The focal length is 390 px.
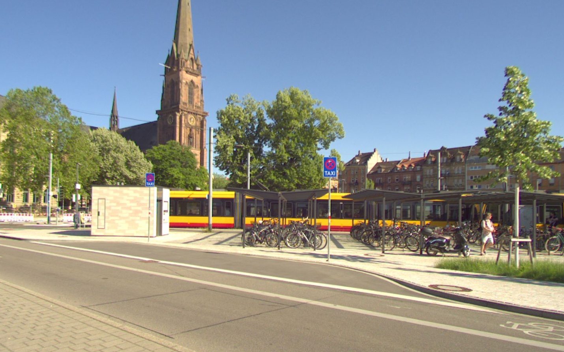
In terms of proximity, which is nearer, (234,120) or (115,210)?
(115,210)

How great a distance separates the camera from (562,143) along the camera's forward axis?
40.7ft

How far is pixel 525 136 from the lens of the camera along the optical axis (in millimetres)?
11935

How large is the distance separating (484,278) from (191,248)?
10.3 m

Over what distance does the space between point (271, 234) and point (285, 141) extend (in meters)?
43.2

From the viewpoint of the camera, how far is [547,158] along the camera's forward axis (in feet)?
38.3

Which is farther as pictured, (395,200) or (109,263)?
(395,200)

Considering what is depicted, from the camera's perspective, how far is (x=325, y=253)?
15.8m

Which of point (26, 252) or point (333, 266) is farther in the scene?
point (26, 252)

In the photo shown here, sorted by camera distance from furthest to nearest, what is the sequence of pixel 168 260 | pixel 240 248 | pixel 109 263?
1. pixel 240 248
2. pixel 168 260
3. pixel 109 263

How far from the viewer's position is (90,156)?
64015 mm

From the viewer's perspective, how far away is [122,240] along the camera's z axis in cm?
1977

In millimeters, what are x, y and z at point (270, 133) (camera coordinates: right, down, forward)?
(-1857, -6084, 59595)

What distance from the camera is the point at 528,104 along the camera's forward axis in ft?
39.2

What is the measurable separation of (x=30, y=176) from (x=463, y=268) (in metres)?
72.9

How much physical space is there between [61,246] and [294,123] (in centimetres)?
4412

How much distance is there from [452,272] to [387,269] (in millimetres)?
1862

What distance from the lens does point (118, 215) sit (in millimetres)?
21560

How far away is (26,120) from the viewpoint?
65390 mm

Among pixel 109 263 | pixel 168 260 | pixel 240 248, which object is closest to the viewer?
pixel 109 263

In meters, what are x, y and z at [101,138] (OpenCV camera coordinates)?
(-33.33, -6.73, 70.81)

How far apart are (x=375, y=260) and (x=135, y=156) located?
66.0 m

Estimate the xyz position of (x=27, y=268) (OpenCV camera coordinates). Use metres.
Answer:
(-6.53, 2.29, 9.56)
